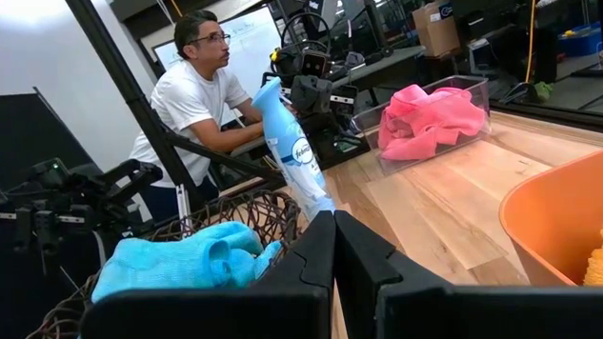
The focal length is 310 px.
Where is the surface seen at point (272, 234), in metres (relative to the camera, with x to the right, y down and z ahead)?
(-0.042, 0.096, 0.455)

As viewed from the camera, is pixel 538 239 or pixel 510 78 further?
pixel 510 78

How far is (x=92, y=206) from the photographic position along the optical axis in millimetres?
664

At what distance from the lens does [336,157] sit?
767mm

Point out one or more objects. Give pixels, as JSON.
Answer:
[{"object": "person", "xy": [202, 94]}]

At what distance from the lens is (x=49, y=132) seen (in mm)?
2265

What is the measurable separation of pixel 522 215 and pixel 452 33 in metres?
2.551

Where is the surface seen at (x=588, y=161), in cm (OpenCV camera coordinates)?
(18.5, -0.5, 19.5)

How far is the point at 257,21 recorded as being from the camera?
288.8cm

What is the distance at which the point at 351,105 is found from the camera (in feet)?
1.992

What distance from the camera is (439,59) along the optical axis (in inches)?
94.56

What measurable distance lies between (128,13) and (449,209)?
3.875 metres

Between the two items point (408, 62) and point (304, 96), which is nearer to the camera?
point (304, 96)

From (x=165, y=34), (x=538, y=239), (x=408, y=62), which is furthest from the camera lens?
(x=165, y=34)

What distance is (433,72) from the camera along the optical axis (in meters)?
2.529

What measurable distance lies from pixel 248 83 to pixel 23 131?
1.731 meters

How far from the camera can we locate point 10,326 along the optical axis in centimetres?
128.9

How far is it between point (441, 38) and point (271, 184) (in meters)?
2.162
